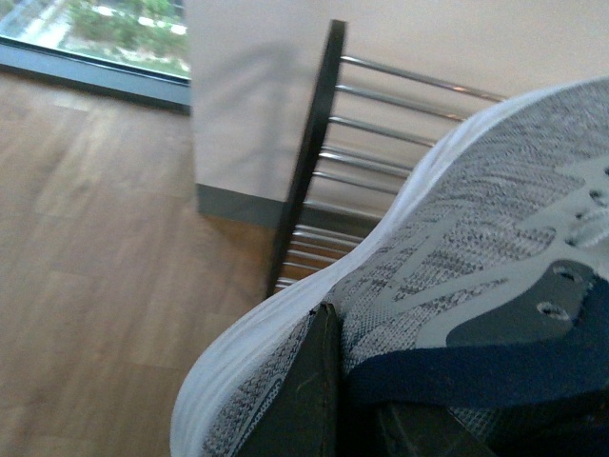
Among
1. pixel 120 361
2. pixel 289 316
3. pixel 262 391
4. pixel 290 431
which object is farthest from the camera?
pixel 120 361

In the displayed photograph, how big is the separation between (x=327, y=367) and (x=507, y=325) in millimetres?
34

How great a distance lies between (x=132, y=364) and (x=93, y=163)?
47.8 cm

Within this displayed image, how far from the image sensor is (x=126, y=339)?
0.68 metres

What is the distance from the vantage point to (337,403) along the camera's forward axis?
6.7 centimetres

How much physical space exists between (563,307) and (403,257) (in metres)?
0.04

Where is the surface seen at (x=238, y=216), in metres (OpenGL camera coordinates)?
(-0.144, 0.037, -0.834)

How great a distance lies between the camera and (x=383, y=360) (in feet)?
0.24

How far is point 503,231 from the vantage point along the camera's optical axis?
0.302ft

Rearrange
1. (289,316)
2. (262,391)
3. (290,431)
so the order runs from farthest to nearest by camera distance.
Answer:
(289,316) > (262,391) > (290,431)

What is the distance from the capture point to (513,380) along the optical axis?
0.07 m

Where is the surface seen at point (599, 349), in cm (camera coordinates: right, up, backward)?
(5.2, -2.1, -6.7)

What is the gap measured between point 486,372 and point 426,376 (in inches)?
0.40

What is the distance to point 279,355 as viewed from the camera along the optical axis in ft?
0.32

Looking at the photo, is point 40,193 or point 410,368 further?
point 40,193

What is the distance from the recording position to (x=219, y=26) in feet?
1.50

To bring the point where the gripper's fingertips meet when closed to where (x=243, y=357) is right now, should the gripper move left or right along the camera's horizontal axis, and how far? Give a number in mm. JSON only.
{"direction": "left", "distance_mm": 28}

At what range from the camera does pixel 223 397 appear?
0.11 m

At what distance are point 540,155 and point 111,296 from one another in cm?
75.8

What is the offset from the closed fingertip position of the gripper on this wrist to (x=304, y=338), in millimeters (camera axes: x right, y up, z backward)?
(-9, -2, 15)

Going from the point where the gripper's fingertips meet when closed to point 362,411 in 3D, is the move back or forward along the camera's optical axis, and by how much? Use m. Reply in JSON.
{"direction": "back", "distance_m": 0.032}

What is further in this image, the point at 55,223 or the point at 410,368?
the point at 55,223

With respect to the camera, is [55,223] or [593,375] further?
[55,223]

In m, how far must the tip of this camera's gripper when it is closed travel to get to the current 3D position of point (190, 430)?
0.06

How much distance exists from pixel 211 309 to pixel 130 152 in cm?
44.3

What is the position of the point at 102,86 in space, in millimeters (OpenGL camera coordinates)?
(-508, 371, -950)

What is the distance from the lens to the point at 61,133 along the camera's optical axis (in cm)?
89.1
